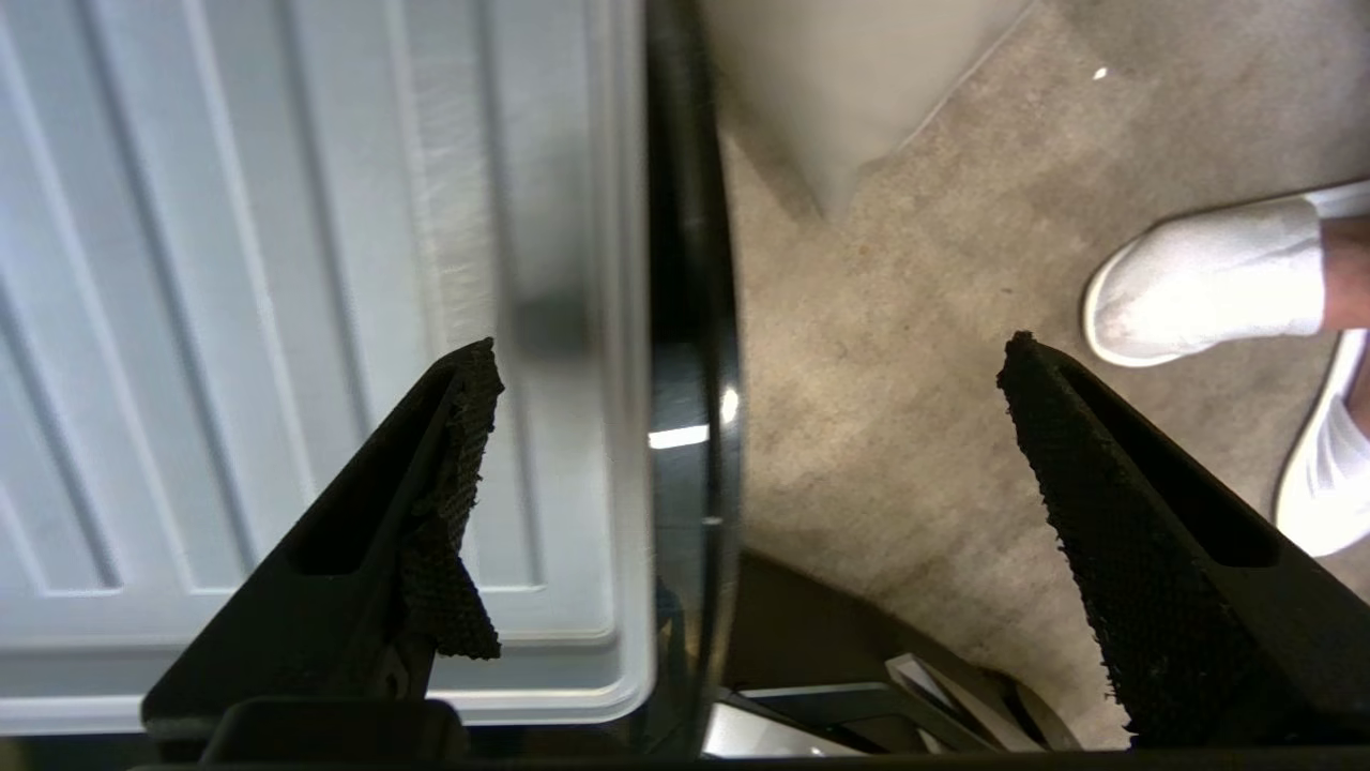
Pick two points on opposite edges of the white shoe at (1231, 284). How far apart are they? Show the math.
Physical size ≈ 9.9 cm
Endpoints: (1217, 211), (1242, 336)
Size in pixels = √((1242 - 1217)² + (336 - 211)²) = 127 px
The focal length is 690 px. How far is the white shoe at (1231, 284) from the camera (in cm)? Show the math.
Distance = focal length × physical size / size in pixels = 690 × 9.9 / 127 = 53.8 cm
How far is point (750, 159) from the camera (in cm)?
52.8
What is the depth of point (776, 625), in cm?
52.6
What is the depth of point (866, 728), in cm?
46.6
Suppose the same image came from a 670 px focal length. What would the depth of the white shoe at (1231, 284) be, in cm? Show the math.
Distance = focal length × physical size / size in pixels = 670 × 9.9 / 127 = 52.2 cm
